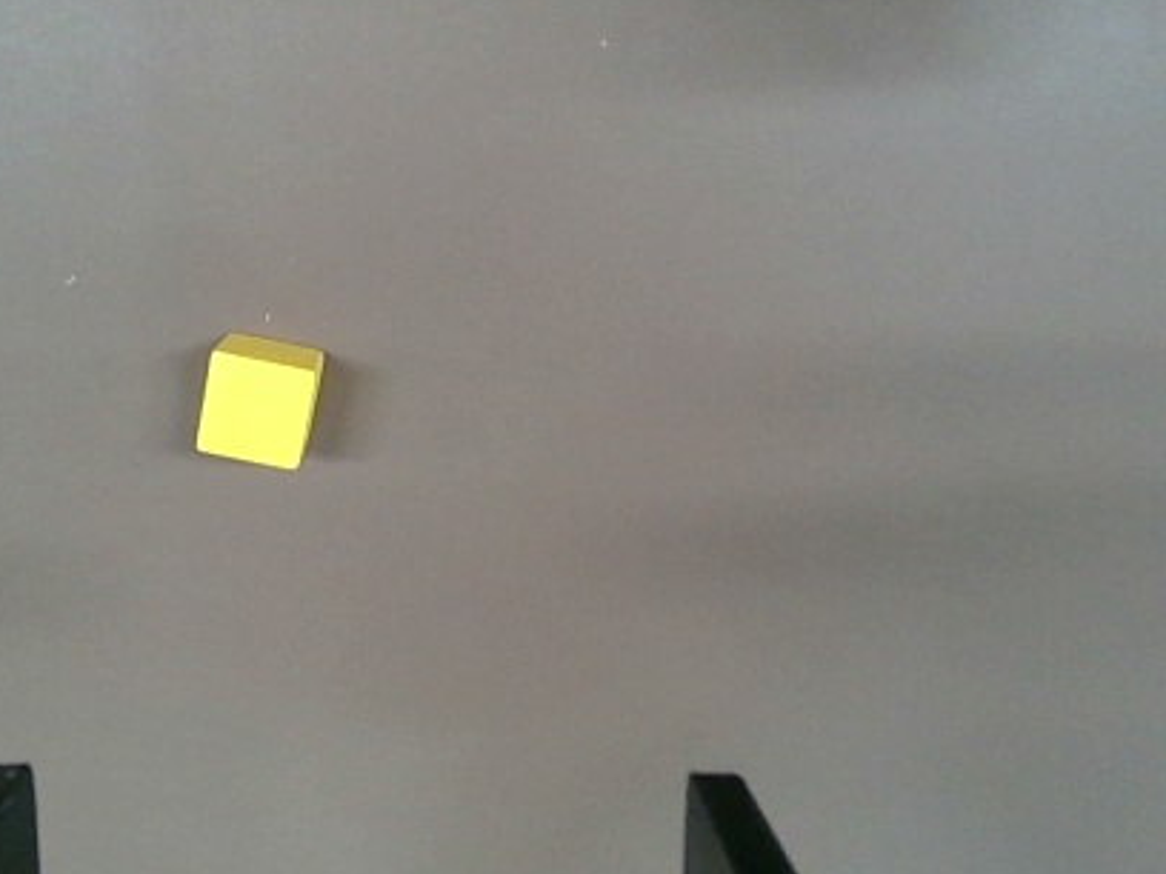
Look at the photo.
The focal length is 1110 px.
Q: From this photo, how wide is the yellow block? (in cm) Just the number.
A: 5.0
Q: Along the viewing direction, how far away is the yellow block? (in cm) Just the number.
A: 51.5
